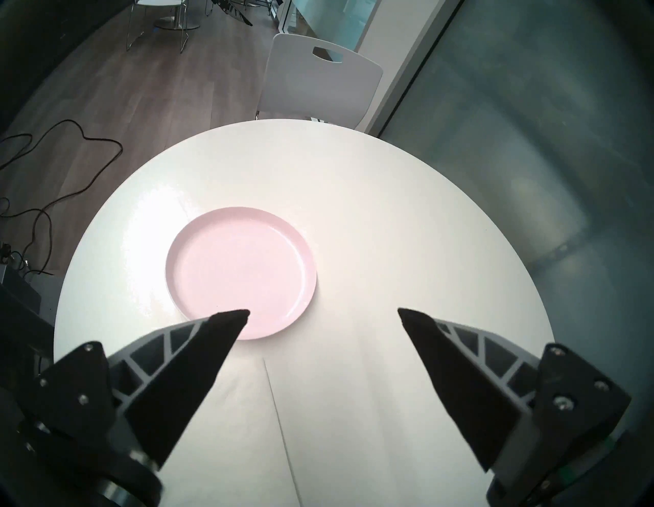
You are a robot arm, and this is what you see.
From the surface at (285, 387), how far is the napkin at (244, 424)? Answer in a sentence. My estimate is 5.7cm.
From the surface at (471, 347), how far is the plate at (240, 272)? Answer in a sentence. My estimate is 29.4cm.
From the surface at (109, 163), how far is the surface at (470, 283)? Answer in a sentence. My estimate is 172.9cm.
From the surface at (324, 238), how far is the surface at (357, 332)? Answer in a sentence. My estimate is 15.5cm.
Please report the distance between the lens and the plate at (240, 272). Tell me briefly. 32.3cm from the camera.
Depth reading at the surface at (471, 347)? Answer in a sentence. The camera is 7.5cm from the surface at (471, 347).
Between the surface at (324, 238) and the napkin at (244, 424), which is further from where the shot was taken? Tell me briefly. The surface at (324, 238), I'd say.
